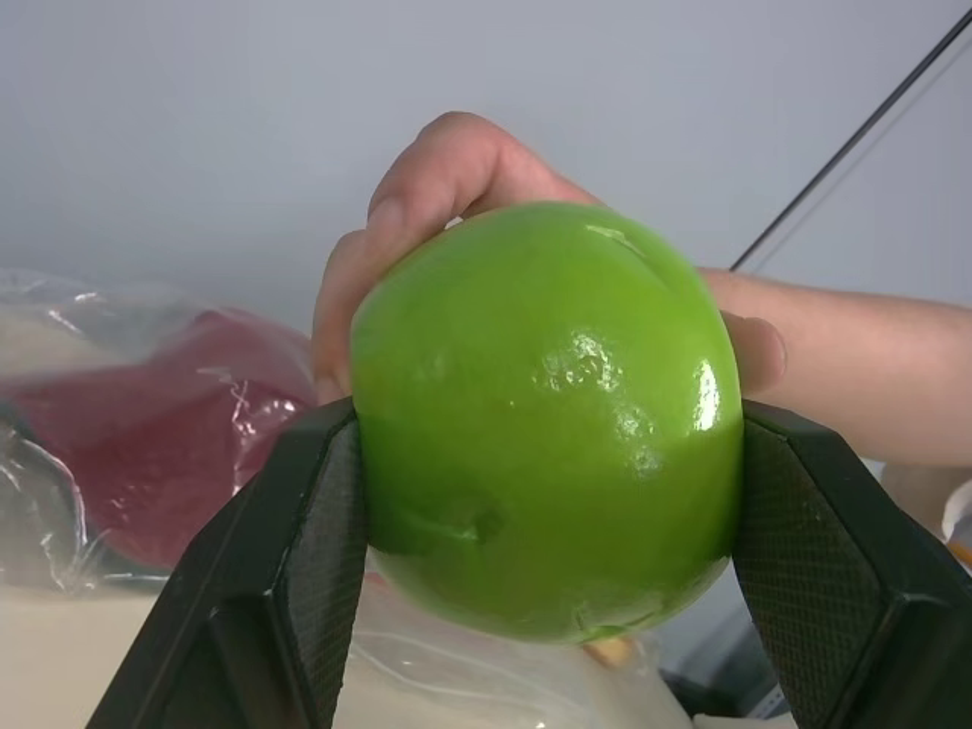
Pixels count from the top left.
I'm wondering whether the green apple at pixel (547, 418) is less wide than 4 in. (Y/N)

Y.

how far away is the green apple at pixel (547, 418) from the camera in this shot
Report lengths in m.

0.082

